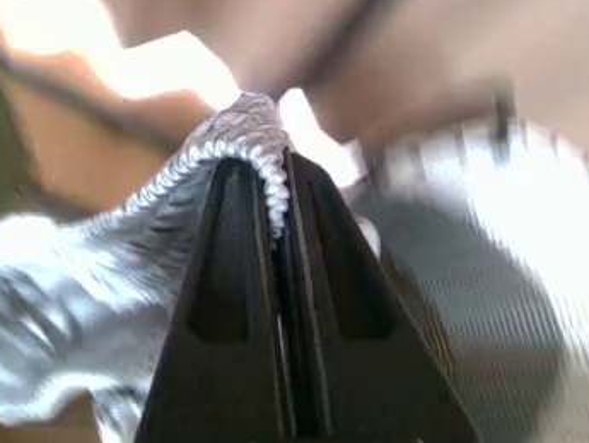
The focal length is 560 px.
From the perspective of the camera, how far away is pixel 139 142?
0.761 m

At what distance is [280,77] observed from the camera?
2.772 feet

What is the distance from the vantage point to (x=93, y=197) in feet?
2.348

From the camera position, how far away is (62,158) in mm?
708

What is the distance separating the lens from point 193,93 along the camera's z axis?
815 mm

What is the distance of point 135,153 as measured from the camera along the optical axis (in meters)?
0.757

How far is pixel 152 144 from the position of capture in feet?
2.550

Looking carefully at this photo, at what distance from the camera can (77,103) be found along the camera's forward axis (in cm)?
72.6
